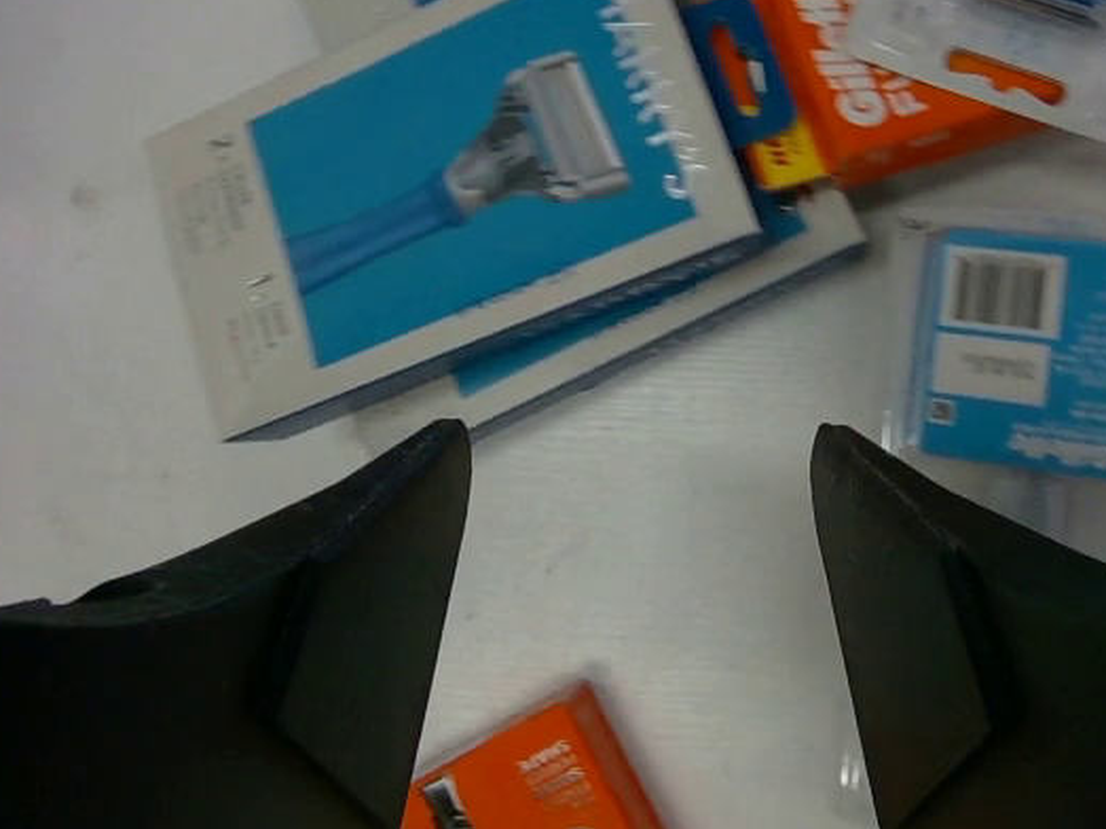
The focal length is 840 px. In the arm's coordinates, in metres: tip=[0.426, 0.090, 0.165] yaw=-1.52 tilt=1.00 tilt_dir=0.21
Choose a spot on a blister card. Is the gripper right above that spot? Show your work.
Blister card: pixel (1068, 358)
Where the gripper would land: (734, 424)
Offset right in the image: about 0.103 m
Offset up in the image: about 0.020 m
Image right, in the arm's axes = (cos(yaw), sin(yaw)) = (cos(-1.52), sin(-1.52)) = (0.051, -0.999)
Image up, in the arm's axes = (-sin(yaw), cos(yaw)) = (0.999, 0.051)
Move = offset right * image right + offset up * image up = 0.103 * (0.051, -0.999) + 0.020 * (0.999, 0.051) = (0.025, -0.102) m
Target = tip + move = (0.426, 0.090) + (0.025, -0.102) = (0.451, -0.012) m
Length of the move = sqrt(0.025^2 + (-0.102)^2) = 0.105 m
Lined up (within 0.02 m)? 0.105 >= 0.02, so no
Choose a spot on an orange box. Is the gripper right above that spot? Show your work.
Orange box: pixel (808, 5)
Where the gripper would land: (734, 424)
Offset right in the image: about 0.031 m
Offset up in the image: about 0.132 m
Image right, in the arm's axes = (cos(yaw), sin(yaw)) = (cos(-1.52), sin(-1.52)) = (0.051, -0.999)
Image up, in the arm's axes = (-sin(yaw), cos(yaw)) = (0.999, 0.051)
Move = offset right * image right + offset up * image up = 0.031 * (0.051, -0.999) + 0.132 * (0.999, 0.051) = (0.133, -0.024) m
Target = tip + move = (0.426, 0.090) + (0.133, -0.024) = (0.559, 0.066) m
Length of the move = sqrt(0.133^2 + (-0.024)^2) = 0.135 m
Lined up (within 0.02 m)? 0.135 >= 0.02, so no
